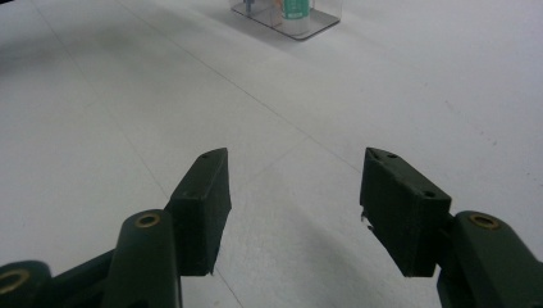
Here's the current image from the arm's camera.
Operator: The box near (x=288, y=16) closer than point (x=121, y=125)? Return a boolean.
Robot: False
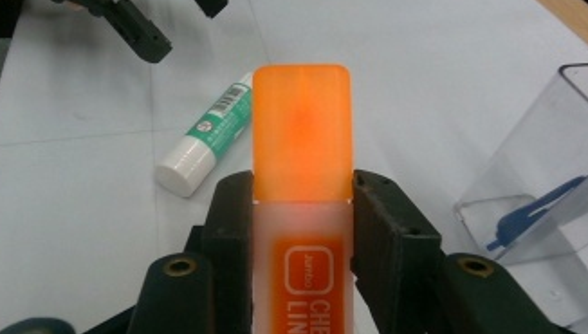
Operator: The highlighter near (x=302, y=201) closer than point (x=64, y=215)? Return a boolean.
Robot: True
